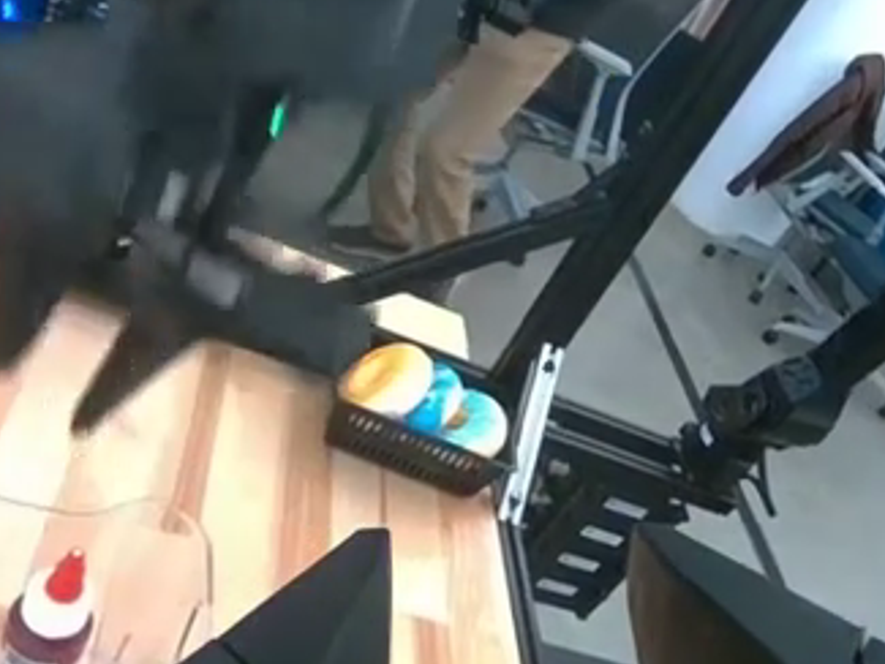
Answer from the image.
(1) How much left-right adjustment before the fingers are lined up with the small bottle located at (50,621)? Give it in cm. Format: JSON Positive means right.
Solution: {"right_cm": -17.3}
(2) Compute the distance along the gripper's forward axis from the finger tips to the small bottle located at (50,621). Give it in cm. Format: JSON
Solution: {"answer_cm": 21.6}
